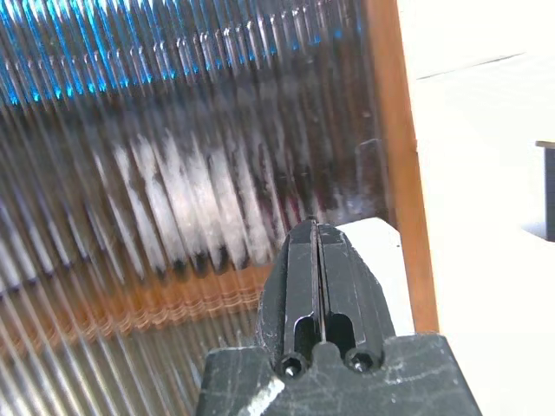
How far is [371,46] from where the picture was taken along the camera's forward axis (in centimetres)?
13.7

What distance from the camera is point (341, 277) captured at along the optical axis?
0.272 ft

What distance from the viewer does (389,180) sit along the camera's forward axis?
16.1 cm

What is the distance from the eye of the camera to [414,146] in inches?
5.55

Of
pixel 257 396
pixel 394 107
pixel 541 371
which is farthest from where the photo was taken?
pixel 541 371

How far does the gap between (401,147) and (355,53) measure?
4.5 cm

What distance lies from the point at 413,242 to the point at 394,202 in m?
0.020

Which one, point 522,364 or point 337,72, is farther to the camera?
point 522,364

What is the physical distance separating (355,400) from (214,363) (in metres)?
0.026

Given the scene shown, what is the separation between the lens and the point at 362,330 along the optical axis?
7.0cm

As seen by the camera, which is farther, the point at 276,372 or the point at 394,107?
the point at 394,107

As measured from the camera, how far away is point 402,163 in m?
0.146

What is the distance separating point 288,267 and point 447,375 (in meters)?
0.038

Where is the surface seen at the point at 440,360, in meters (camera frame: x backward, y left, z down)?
(-0.061, -0.030, 0.028)

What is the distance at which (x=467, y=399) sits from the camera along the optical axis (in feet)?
0.189

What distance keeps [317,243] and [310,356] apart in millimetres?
30

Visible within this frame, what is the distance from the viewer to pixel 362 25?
0.137 m

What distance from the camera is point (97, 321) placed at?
181mm

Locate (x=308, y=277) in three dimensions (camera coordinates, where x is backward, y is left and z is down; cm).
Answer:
(-7.8, -0.7, 1.6)

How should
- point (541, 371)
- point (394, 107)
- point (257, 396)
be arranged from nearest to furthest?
point (257, 396), point (394, 107), point (541, 371)

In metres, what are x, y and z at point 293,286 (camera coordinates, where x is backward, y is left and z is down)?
(-0.075, -0.004, 0.017)

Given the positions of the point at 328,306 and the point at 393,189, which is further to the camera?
the point at 393,189
